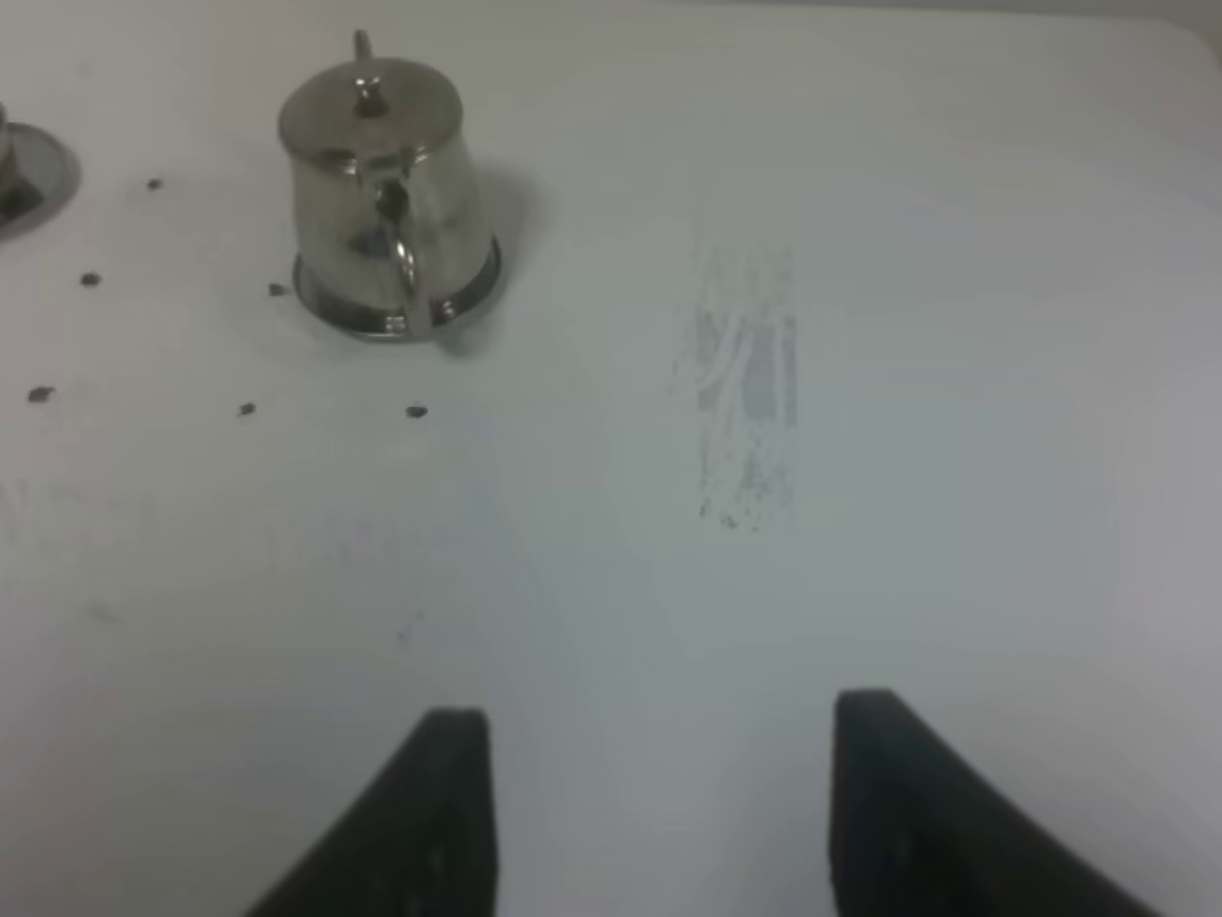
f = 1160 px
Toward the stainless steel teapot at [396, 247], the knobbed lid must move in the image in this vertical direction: down.
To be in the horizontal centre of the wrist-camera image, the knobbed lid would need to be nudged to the right.
